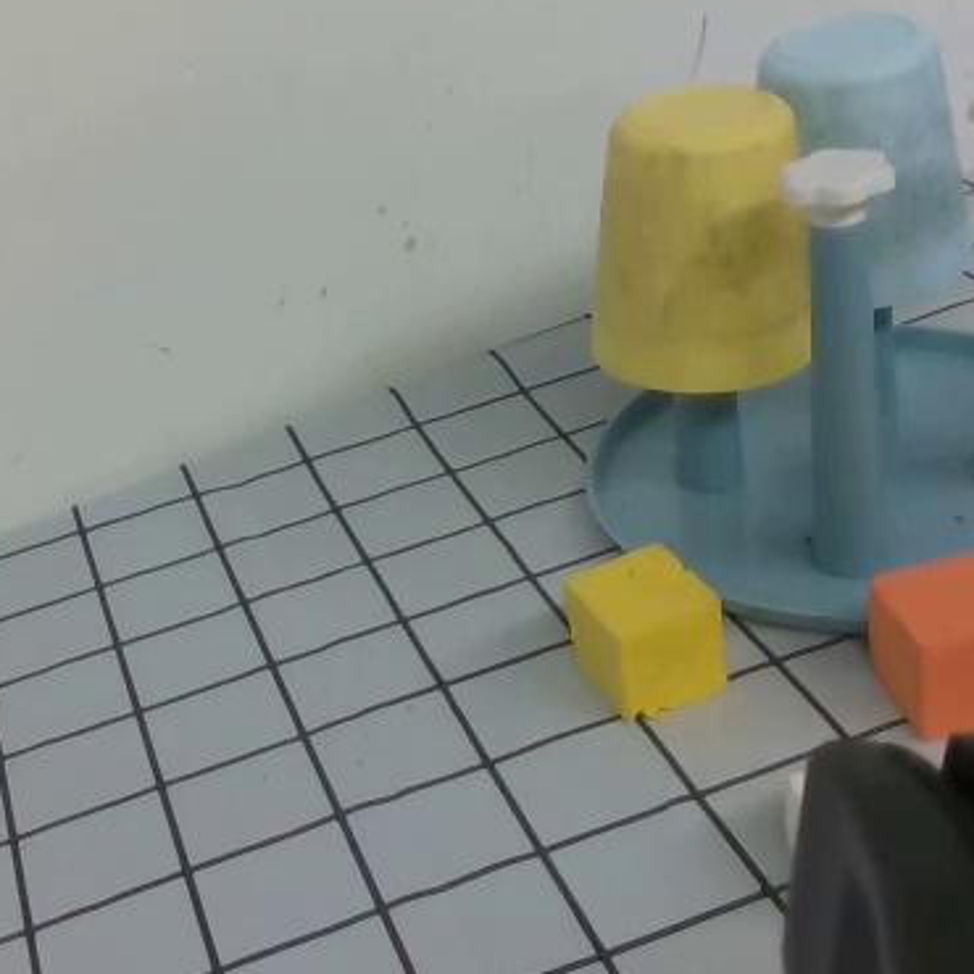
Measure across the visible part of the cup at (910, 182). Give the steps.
Real size: about 9.8 cm
Edge pixels: (827, 22), (957, 272)
Apparent size = sqrt((957 - 827)^2 + (272 - 22)^2) = 282 px
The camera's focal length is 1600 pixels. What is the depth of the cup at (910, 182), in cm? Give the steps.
Distance from the camera = focal length * real size / apparent size = 1600 * 9.8 / 282 = 55.6 cm
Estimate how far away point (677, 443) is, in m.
0.577
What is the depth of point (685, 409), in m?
0.565
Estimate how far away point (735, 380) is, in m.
0.528
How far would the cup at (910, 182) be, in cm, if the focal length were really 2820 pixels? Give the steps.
Distance from the camera = focal length * real size / apparent size = 2820 * 9.8 / 282 = 98.0 cm
